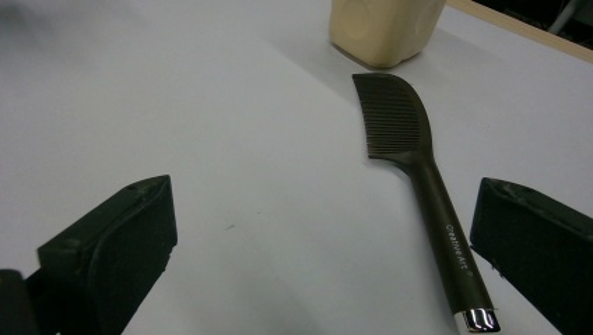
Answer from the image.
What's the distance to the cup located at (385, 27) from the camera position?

24.8 cm

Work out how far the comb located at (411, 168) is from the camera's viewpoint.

20.1 cm

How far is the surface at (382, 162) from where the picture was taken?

21.6 cm

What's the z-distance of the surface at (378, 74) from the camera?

27.3 cm

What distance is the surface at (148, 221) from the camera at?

7.2 cm

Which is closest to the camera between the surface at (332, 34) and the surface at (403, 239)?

The surface at (403, 239)

